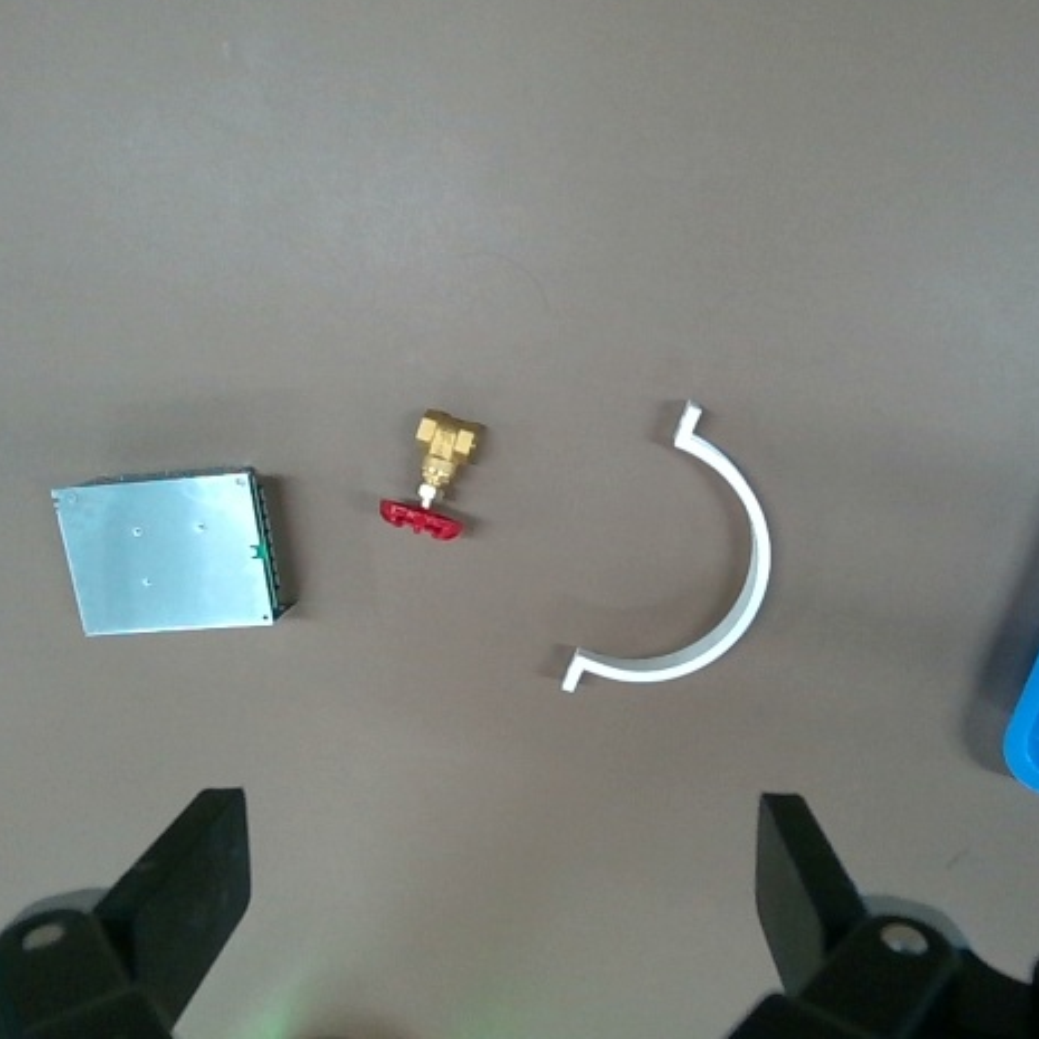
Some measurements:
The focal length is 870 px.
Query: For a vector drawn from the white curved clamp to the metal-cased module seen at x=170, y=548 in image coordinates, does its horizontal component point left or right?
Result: Left.
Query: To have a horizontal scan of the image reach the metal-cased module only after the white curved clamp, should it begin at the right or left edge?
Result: Right.
